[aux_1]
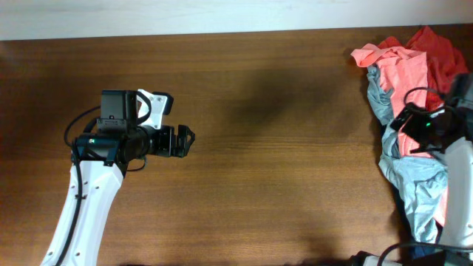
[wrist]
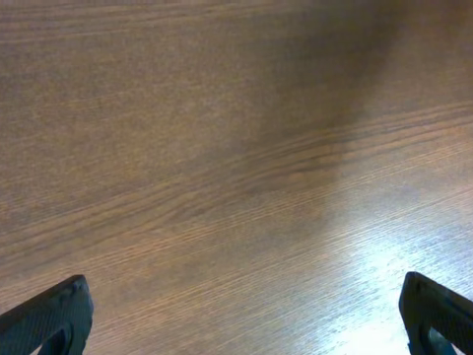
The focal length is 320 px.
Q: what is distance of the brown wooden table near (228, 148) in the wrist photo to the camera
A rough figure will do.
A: 288 mm
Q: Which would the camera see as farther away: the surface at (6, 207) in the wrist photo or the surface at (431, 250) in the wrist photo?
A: The surface at (431, 250) in the wrist photo
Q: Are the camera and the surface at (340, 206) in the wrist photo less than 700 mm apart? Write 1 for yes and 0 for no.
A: 1
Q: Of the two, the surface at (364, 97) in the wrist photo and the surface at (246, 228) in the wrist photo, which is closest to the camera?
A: The surface at (246, 228) in the wrist photo
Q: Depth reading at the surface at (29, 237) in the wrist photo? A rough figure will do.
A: 241 mm
